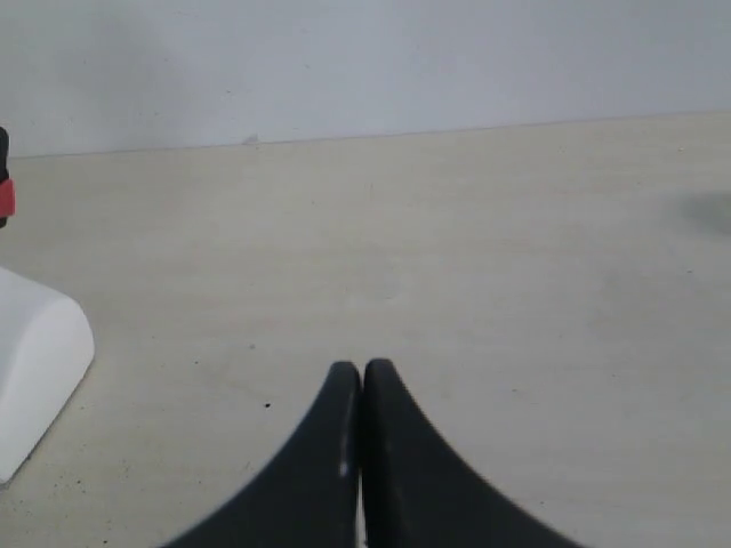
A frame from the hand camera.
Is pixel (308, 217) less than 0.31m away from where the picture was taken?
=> No
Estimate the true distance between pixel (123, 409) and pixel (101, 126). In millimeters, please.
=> Approximately 463mm
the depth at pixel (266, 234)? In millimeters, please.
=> Approximately 522mm
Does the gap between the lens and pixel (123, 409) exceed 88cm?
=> No
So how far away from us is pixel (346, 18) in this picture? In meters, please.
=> Approximately 0.605m
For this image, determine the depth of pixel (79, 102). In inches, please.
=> Approximately 27.2in
